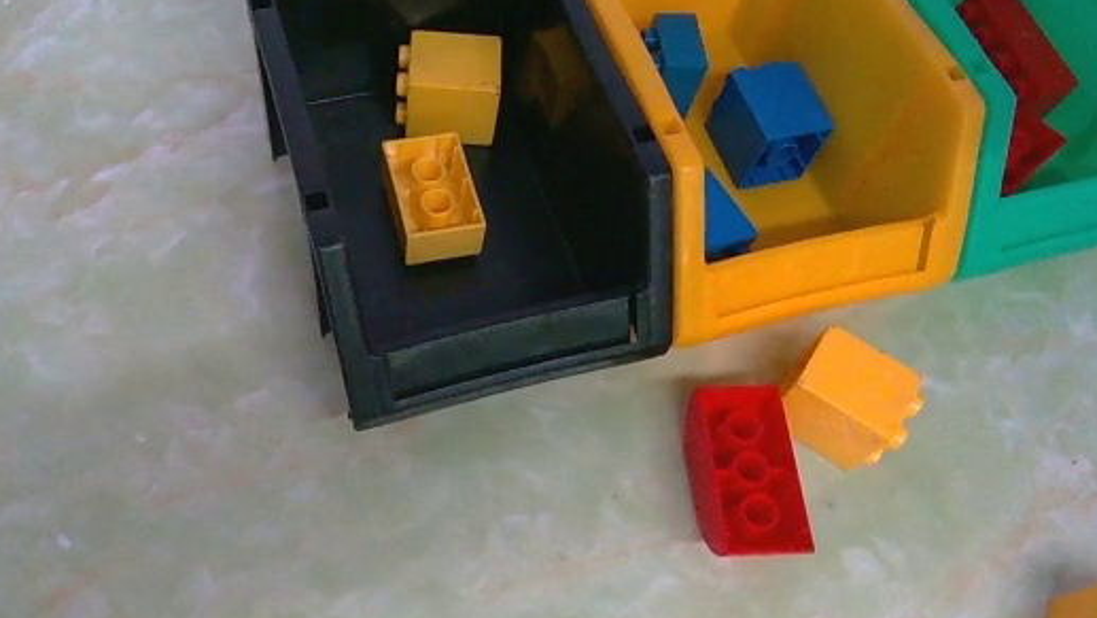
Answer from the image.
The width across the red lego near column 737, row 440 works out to 3.7 cm.
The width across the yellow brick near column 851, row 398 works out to 4.4 cm.
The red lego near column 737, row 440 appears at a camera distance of 30.1 cm.
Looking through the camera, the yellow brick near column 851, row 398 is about 29.8 cm away.
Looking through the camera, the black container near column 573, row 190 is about 33.1 cm away.
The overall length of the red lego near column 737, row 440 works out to 6.2 cm.
